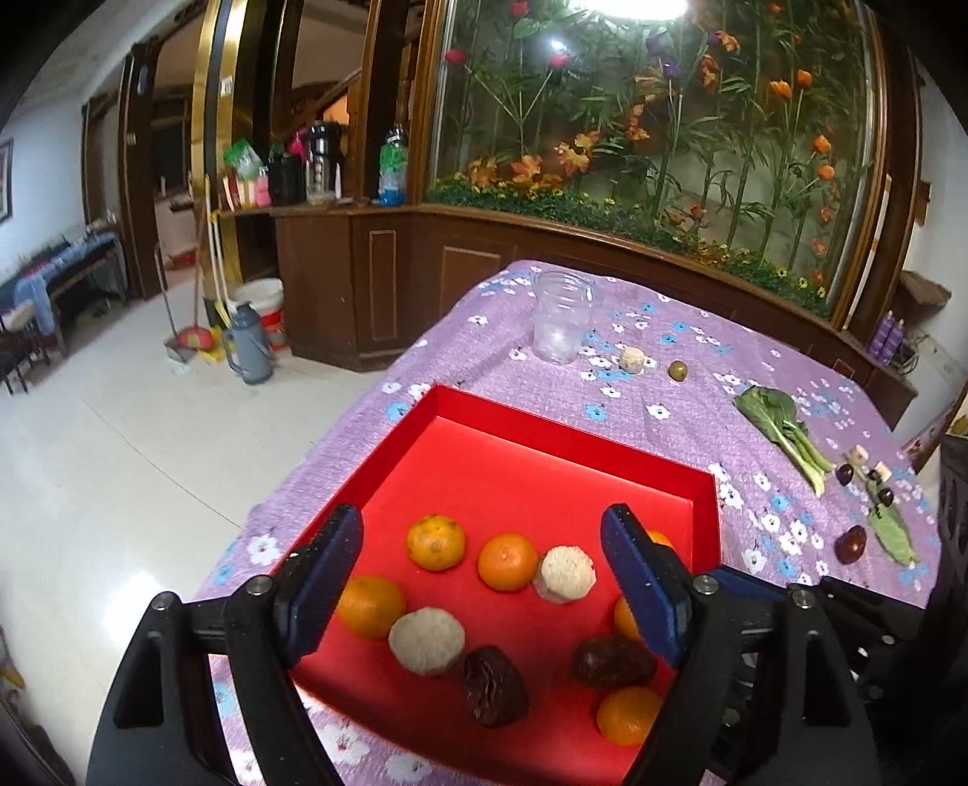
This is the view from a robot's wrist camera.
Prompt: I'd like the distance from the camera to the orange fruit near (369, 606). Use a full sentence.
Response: The orange fruit near (369, 606) has a depth from the camera of 15.3 cm.

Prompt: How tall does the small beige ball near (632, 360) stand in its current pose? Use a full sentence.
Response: As it sits, the small beige ball near (632, 360) is 1.7 cm tall.

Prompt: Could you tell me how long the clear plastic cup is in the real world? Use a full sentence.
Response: The longest measurement of the clear plastic cup is around 10.2 cm.

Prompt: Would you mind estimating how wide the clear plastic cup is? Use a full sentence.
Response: The physical width of the clear plastic cup comes out to 6.0 cm.

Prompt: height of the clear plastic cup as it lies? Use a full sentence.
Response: The clear plastic cup stands 7.9 cm high.

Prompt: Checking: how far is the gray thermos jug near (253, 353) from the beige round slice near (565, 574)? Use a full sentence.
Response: The segment joining the gray thermos jug near (253, 353) and the beige round slice near (565, 574) has a length of 163.6 cm.

